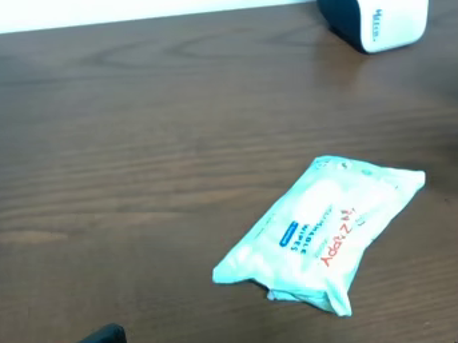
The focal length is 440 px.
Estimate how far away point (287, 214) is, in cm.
26.3
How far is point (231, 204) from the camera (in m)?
0.305
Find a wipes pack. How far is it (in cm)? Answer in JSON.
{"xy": [298, 254], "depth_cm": 24.4}
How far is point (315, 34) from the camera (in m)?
0.504
